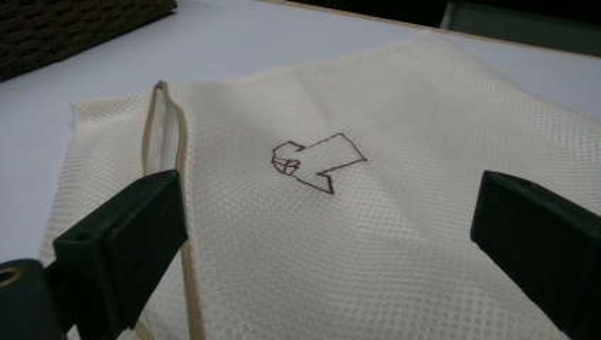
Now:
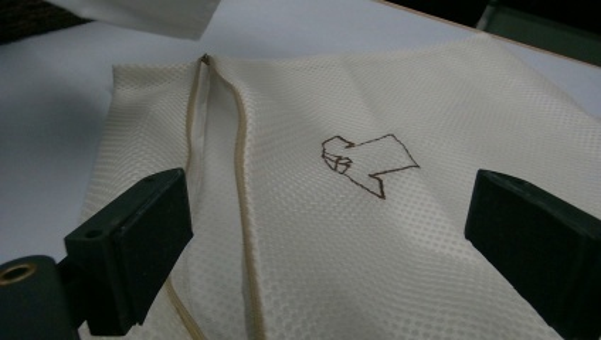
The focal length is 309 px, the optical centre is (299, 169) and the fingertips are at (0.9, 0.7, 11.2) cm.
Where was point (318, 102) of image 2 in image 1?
[270, 112]
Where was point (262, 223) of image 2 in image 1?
[202, 227]
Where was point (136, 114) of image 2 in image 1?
[94, 144]
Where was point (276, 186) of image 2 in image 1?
[220, 192]
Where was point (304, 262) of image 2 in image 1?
[245, 259]
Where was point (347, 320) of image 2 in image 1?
[289, 307]
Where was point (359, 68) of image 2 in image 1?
[310, 76]
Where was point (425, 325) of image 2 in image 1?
[366, 303]
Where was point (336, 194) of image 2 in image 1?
[282, 195]
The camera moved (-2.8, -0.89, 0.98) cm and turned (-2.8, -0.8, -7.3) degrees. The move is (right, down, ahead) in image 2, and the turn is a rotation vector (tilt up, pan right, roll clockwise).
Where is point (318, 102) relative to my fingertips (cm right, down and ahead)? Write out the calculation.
In image 1: (270, 112)
Lens distortion: small
Without the rotation = (270, 112) rotated by (2.8, 0.8, 7.3) degrees = (283, 93)
Disparity in x = 283 - 318 = -35 px
Pixels from centre = 283 - 299 = -16 px
Depth = (focal length * move right - pixels from centre * move ahead) / disparity = (309 * (-2.8) - (-16) * 0.98) / (-35) = (-865.2 - (-15.68)) / (-35) = -849.52 / (-35) = 24.3 cm
Right of the camera = (x - centre x) * depth / focal length = (318 - 299) * 24.3 / 309 = 1.5 cm
Down from the camera = (y - centre y) * depth / focal length = (102 - 169) * 24.3 / 309 = -5.3 cm
From the fingertips = (right, down, depth) - fingertips = (1.5, -5.3, 24.3) - (0.9, 0.7, 11.2) = (0.6, -6.0, 13.1) cm
Between the fingers? no
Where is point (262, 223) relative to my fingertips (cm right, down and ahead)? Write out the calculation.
In image 1: (202, 227)
Lens distortion: small
Without the rotation = (202, 227) rotated by (2.8, 0.8, 7.3) degrees = (202, 199)
Disparity in x = 202 - 262 = -60 px
Pixels from centre = 202 - 299 = -97 px
Depth = (focal length * move right - pixels from centre * move ahead) / disparity = (309 * (-2.8) - (-97) * 0.98) / (-60) = (-865.2 - (-95.06)) / (-60) = -770.14 / (-60) = 12.8 cm
Right of the camera = (x - centre x) * depth / focal length = (262 - 299) * 12.8 / 309 = -1.5 cm
Down from the camera = (y - centre y) * depth / focal length = (223 - 169) * 12.8 / 309 = 2.2 cm
From the fingertips = (right, down, depth) - fingertips = (-1.5, 2.2, 12.8) - (0.9, 0.7, 11.2) = (-2.4, 1.5, 1.6) cm
Between the fingers? no
